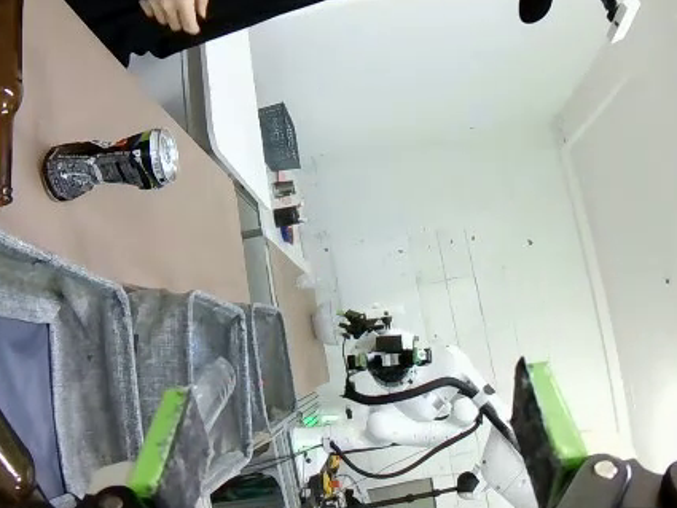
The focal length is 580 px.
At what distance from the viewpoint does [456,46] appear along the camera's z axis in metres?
2.856

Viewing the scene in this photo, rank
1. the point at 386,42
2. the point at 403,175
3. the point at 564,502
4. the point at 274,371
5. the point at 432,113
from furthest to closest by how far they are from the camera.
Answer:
1. the point at 403,175
2. the point at 432,113
3. the point at 386,42
4. the point at 274,371
5. the point at 564,502

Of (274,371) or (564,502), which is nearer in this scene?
(564,502)

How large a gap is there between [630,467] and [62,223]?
22.36 inches

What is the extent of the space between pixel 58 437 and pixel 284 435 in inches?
68.35

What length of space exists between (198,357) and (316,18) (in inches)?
85.57

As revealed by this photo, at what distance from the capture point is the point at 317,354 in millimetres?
2877

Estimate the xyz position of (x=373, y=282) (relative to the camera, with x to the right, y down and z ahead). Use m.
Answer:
(0.239, 0.197, 3.929)

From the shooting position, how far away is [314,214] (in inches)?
160.47

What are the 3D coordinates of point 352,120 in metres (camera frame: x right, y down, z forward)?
(0.091, -0.852, 3.608)

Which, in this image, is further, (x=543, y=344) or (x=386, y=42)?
(x=543, y=344)

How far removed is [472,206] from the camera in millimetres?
3880

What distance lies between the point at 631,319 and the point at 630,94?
137.3 centimetres

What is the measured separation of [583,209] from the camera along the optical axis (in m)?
3.650

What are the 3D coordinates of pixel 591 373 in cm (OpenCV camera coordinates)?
(168.1, 80.5, 353.2)

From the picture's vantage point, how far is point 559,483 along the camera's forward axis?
0.099 meters

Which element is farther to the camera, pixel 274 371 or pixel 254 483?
pixel 254 483

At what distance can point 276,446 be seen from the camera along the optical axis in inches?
82.33

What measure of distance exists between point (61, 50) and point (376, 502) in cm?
227.3

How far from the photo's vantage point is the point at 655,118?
2433 mm

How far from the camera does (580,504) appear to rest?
83 millimetres

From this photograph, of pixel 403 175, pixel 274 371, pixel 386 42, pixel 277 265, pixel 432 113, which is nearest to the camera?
pixel 274 371

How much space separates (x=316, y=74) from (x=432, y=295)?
1.675 metres
